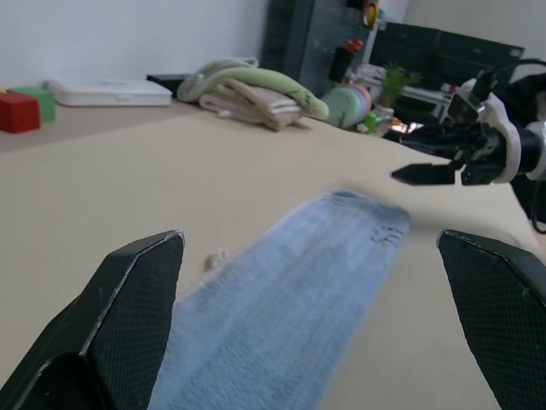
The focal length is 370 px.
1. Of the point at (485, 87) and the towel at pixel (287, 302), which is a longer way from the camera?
The point at (485, 87) lies farther out.
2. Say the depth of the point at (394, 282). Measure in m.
0.31 m or so.
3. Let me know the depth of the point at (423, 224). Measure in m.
It's roughly 0.43 m from the lens.
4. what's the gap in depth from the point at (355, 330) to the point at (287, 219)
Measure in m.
Looks like 0.11 m.
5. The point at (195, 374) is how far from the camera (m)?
Maybe 0.18 m.
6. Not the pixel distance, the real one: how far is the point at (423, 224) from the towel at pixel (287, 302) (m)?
Estimated: 0.25 m.
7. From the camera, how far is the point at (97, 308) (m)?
Approximately 0.06 m.
